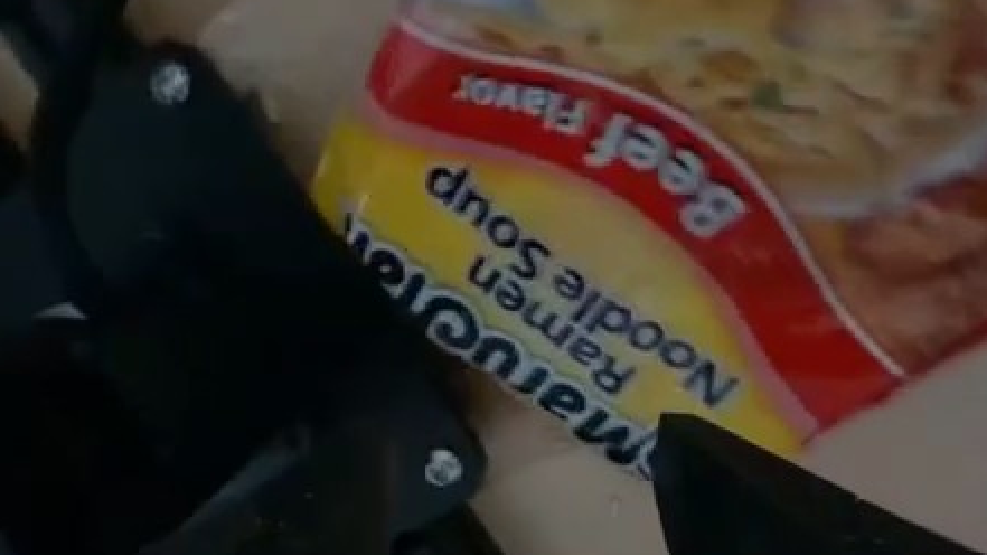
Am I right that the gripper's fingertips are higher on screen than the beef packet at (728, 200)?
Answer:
No.
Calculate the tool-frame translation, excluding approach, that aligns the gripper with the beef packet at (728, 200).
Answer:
To center the beef packet at (728, 200) on the tool axis, the gripper moves 3.3 cm to the right and 3.3 cm up.
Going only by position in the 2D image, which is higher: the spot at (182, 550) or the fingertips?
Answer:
In the 2D image, the fingertips appear higher than the spot at (182, 550).
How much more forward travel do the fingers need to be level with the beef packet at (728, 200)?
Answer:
Counting only the direction the gripper points, the beef packet at (728, 200) is ahead of the jaw tips by 2.2 cm.
